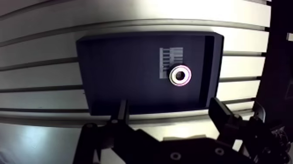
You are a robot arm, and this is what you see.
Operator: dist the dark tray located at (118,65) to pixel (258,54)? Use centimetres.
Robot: Somewhere around 26.1 centimetres.
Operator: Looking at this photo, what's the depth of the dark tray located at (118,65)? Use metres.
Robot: Roughly 0.255 metres.
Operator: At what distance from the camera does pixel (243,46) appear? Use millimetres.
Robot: 248 millimetres from the camera.
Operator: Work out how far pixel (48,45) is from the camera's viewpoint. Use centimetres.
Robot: 24.2 centimetres.
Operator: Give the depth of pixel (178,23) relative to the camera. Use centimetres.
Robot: That's 23.8 centimetres.
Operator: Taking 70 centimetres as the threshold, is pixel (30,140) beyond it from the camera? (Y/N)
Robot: N
